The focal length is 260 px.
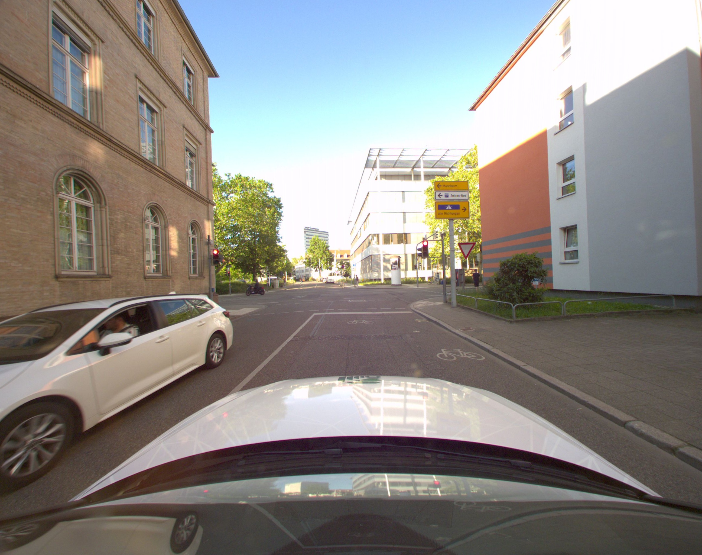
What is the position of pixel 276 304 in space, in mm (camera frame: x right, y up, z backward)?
(-5146, -1810, -17126)

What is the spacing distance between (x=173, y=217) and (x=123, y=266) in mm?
3611

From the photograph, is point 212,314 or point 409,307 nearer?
point 212,314

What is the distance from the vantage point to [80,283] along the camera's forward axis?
22.9 ft

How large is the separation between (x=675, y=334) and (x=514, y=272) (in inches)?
150

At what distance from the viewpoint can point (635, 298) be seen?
28.8 ft

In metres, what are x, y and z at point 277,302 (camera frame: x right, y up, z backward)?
(-5.43, -1.80, -18.13)

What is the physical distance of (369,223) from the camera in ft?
154

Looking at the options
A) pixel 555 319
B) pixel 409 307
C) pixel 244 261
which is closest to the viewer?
pixel 555 319

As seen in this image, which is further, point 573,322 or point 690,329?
point 573,322

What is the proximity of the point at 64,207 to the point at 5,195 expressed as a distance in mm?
1672

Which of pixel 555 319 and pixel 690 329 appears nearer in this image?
pixel 690 329

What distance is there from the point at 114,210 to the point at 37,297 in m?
3.36

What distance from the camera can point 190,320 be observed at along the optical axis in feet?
14.3

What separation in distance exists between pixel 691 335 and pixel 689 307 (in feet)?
11.9

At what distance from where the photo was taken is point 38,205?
19.7 ft

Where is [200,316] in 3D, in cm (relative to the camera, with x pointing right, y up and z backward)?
(-279, -72, -472)

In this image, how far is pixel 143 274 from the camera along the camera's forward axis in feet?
30.7

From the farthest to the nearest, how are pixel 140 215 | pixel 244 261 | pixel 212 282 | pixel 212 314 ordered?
pixel 244 261 > pixel 212 282 > pixel 140 215 > pixel 212 314

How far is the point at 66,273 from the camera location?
680cm

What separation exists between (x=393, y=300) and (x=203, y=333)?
42.2 feet

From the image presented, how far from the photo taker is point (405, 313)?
1119cm

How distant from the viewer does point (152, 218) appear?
414 inches
